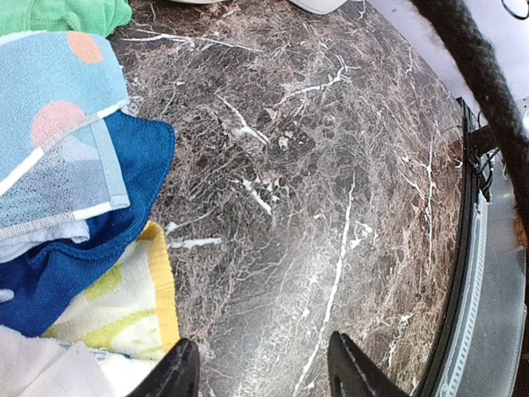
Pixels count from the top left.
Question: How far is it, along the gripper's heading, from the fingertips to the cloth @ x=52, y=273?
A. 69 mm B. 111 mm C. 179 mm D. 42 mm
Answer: D

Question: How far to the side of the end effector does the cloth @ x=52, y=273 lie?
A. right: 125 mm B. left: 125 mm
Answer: B

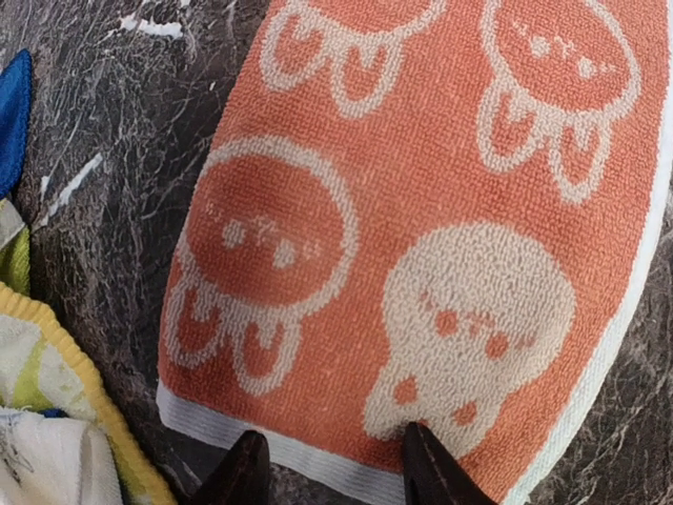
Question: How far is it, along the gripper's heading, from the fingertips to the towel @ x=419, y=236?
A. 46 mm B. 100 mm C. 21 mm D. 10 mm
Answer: C

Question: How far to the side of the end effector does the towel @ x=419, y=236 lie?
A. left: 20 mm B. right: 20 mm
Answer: B

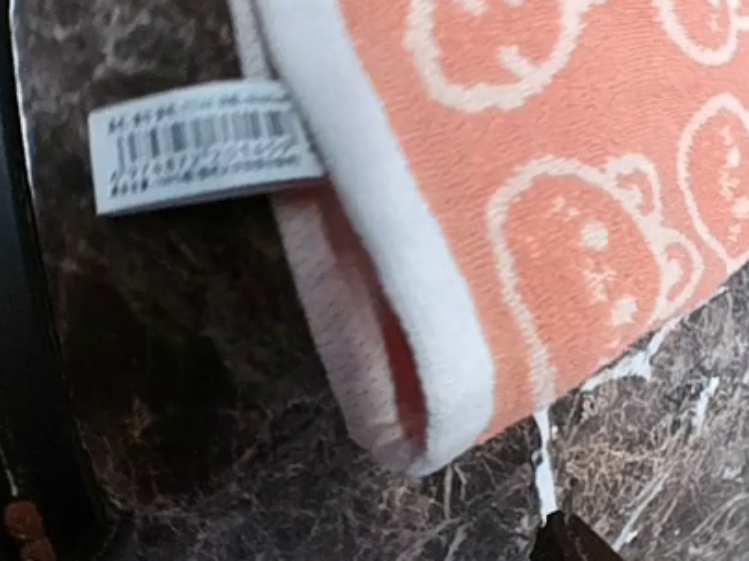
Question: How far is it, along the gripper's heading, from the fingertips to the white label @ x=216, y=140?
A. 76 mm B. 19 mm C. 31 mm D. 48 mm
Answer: B

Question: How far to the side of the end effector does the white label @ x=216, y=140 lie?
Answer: Left: 17 mm.

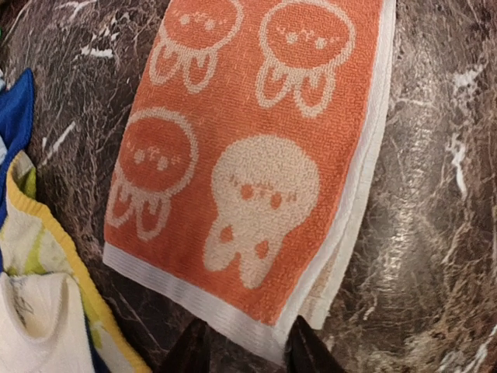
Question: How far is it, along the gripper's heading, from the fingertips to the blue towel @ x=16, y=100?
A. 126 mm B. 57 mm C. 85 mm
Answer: A

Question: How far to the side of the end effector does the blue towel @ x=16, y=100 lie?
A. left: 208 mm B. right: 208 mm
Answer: A

